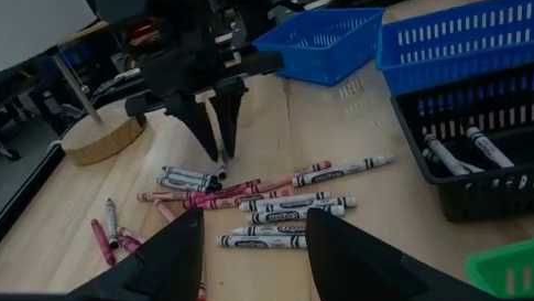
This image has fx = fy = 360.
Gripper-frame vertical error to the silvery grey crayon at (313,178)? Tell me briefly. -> It's 67 millimetres down in the gripper's frame.
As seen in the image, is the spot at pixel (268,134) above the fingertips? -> Yes.
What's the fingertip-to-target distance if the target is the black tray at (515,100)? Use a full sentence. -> Measured from the fingertips, the black tray at (515,100) is 277 millimetres away.
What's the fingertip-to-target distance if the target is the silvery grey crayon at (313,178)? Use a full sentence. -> Measured from the fingertips, the silvery grey crayon at (313,178) is 224 millimetres away.
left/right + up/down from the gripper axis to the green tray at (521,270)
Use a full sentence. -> It's 123 millimetres right and 45 millimetres down in the gripper's frame.
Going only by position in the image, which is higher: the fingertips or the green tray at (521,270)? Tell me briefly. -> The fingertips are higher in the image.
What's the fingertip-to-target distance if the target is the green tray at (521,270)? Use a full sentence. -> Measured from the fingertips, the green tray at (521,270) is 137 millimetres away.
